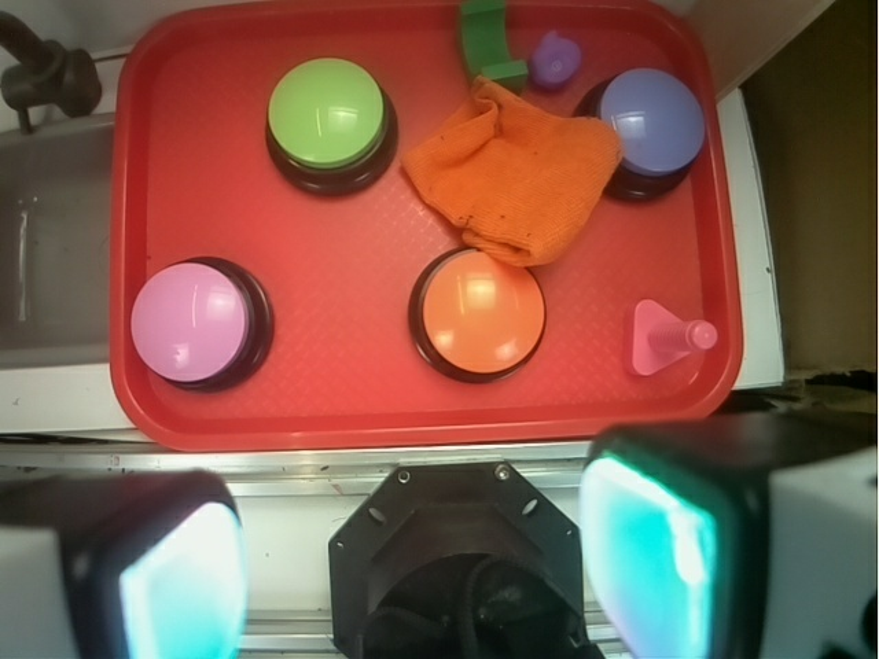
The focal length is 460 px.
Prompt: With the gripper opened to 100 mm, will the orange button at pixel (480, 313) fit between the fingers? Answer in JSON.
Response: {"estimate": true}

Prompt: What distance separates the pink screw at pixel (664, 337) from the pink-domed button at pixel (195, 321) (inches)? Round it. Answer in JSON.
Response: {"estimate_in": 11}

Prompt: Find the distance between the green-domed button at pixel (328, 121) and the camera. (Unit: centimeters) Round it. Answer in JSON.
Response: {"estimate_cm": 27}

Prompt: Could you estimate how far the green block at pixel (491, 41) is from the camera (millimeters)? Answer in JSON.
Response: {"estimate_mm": 287}

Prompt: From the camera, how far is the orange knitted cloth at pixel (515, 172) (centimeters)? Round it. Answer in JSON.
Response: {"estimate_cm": 27}

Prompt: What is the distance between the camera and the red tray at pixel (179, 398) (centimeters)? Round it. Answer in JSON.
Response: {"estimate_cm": 29}

